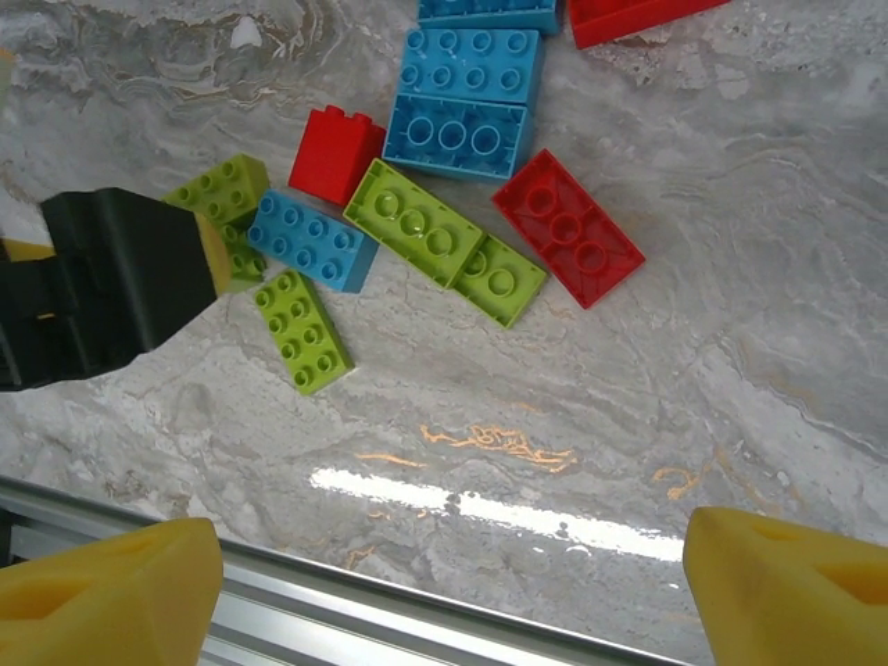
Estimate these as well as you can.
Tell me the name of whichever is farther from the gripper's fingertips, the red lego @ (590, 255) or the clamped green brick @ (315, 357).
clamped green brick
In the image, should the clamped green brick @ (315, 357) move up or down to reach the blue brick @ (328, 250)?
up
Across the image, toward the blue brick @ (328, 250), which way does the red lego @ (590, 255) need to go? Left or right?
left
